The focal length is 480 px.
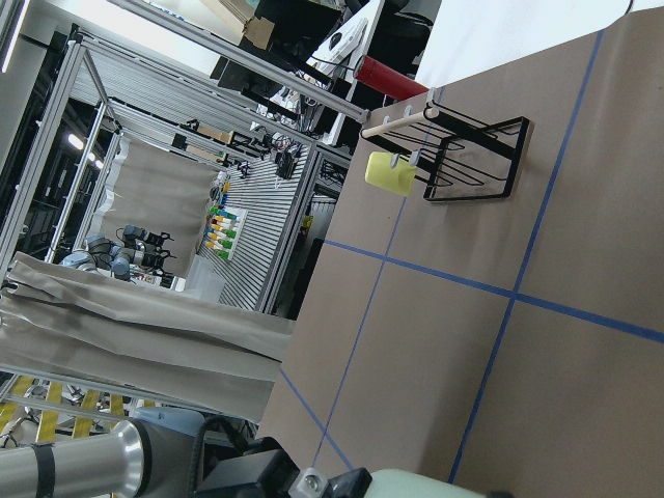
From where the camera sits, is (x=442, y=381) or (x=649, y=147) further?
(x=442, y=381)

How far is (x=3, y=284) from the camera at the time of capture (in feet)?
5.34

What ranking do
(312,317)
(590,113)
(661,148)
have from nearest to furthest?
1. (661,148)
2. (590,113)
3. (312,317)

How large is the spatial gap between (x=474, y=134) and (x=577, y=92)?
0.492 feet

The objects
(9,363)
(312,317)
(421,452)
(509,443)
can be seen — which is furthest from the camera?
(9,363)

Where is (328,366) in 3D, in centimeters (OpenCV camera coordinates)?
(-0.9, 28.5, 114.0)

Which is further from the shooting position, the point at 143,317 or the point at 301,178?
the point at 301,178

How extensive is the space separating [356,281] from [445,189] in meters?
0.34

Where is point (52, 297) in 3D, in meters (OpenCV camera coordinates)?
(-0.978, 0.175, 1.669)

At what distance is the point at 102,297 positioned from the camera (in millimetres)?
1735

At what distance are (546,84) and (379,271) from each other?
0.49 metres

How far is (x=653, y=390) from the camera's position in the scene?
0.47 m

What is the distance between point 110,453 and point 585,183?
77.0cm

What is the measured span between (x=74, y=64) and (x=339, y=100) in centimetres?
103.0

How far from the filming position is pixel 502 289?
69.7 cm

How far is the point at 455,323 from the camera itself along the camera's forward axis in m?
0.77

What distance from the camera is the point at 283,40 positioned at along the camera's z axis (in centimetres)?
214.3

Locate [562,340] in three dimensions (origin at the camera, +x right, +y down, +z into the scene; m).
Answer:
(0.279, 0.113, 0.579)

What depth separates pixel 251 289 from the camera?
2146 mm

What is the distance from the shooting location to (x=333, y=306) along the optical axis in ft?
3.99

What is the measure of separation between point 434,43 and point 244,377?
137.4 cm

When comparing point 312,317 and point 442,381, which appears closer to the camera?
point 442,381

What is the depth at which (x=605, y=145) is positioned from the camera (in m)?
0.61
